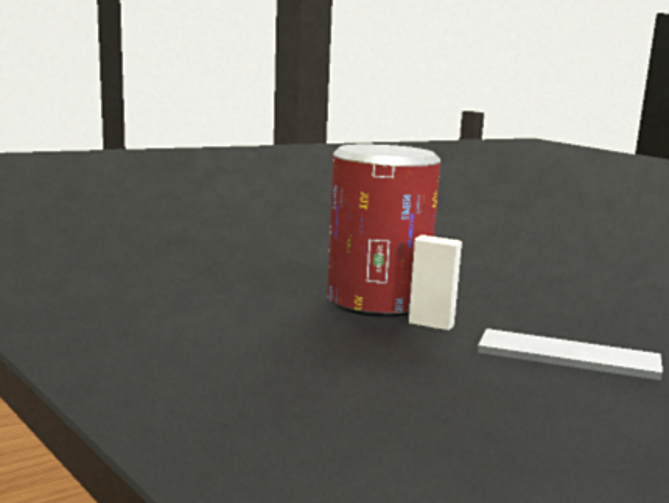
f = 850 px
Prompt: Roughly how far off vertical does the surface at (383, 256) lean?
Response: 0°.

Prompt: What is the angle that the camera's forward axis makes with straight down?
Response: 76°.

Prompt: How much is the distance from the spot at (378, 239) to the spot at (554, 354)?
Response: 14 centimetres.

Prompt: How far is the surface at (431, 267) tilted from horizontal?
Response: 90°.

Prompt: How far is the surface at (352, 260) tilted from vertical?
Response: 0°.

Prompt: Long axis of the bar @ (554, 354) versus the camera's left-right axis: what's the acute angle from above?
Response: 19°.

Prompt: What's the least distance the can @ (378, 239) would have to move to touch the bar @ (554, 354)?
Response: 6 centimetres.

